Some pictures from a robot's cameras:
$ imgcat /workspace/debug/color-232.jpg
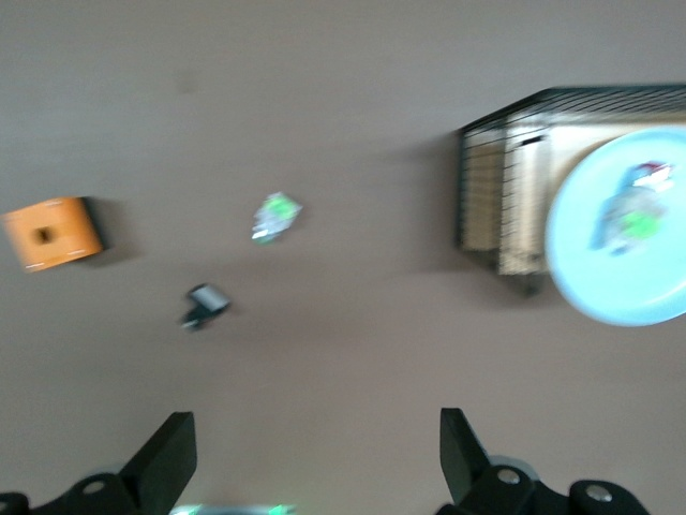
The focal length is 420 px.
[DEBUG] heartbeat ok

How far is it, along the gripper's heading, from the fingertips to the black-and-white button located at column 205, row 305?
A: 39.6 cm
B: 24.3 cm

A

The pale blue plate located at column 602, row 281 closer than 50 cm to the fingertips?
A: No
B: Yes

B

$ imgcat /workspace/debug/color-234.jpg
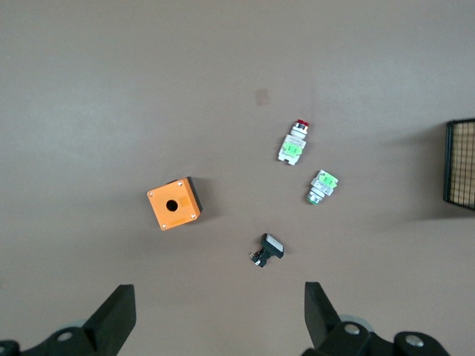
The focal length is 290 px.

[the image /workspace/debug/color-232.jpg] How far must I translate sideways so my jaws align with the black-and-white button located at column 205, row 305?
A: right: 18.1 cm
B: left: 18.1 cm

B

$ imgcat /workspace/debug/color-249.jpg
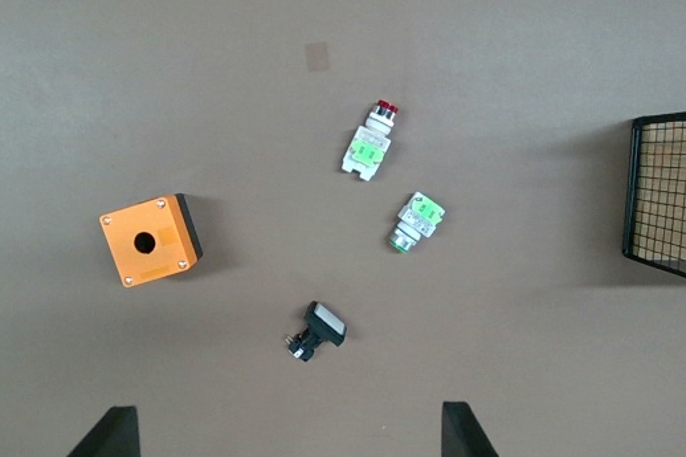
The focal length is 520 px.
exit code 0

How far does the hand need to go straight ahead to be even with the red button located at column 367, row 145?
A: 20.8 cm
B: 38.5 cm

B

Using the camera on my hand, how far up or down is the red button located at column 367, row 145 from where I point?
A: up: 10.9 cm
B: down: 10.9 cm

A

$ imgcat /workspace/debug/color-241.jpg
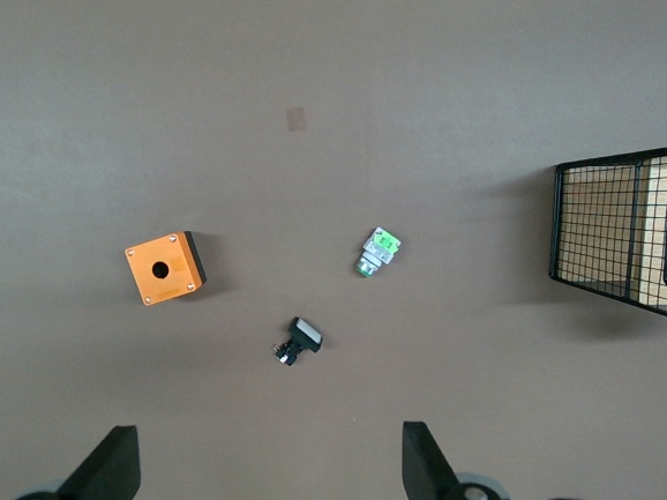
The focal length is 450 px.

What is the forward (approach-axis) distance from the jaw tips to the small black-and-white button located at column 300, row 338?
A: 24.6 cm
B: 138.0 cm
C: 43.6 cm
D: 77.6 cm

C

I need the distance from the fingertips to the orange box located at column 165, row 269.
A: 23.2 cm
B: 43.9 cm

B

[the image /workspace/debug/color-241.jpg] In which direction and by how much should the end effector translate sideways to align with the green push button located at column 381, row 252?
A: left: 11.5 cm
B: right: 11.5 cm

B

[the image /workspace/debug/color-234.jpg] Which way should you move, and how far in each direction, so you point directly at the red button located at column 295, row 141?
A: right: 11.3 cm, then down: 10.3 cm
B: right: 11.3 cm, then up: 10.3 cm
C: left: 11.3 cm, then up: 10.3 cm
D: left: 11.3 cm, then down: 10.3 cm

B

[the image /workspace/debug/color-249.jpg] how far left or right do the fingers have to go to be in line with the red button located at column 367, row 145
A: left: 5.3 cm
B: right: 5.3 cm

B

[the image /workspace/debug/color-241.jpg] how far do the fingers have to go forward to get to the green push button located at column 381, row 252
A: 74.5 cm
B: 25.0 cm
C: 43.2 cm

C

